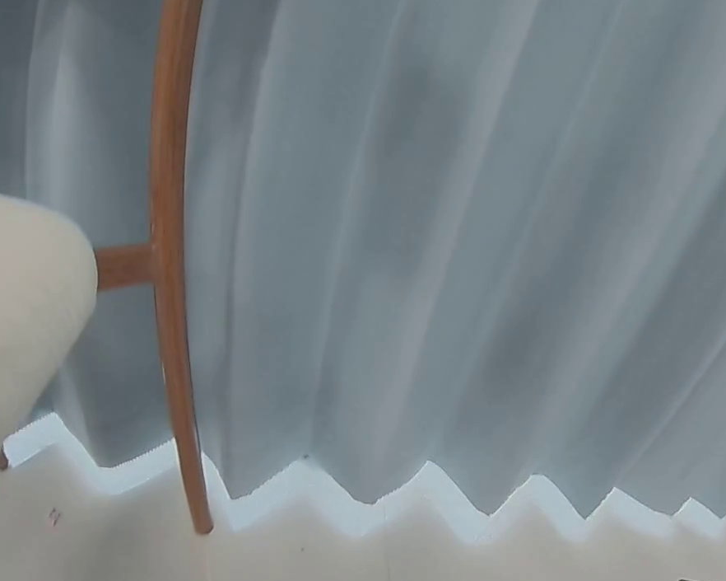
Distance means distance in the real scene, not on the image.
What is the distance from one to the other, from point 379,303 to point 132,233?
0.916ft

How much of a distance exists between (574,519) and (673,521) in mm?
267

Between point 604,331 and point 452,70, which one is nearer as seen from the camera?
point 452,70

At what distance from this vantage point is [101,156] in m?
0.396

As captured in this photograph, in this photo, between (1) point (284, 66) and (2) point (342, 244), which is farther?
(2) point (342, 244)

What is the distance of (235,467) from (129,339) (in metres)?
0.215

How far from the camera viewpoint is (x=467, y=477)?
24.35 inches

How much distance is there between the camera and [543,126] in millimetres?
416

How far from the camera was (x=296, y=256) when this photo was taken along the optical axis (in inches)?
18.07

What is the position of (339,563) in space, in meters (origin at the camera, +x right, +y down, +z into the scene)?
(-0.048, 0.368, 0.517)

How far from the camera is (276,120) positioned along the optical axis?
14.99 inches

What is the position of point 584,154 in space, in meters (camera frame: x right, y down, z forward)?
(0.241, -0.164, 0.443)

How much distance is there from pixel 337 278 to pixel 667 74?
430 mm

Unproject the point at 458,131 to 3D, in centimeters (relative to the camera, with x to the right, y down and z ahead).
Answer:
(8.5, -15.2, 39.6)

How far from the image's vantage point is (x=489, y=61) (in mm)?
369

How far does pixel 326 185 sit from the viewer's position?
443 mm

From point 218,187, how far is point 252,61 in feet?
0.386

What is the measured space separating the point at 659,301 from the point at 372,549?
55.0 cm

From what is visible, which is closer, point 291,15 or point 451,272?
point 291,15

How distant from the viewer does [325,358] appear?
547 mm

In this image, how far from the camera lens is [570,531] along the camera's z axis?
0.626 m
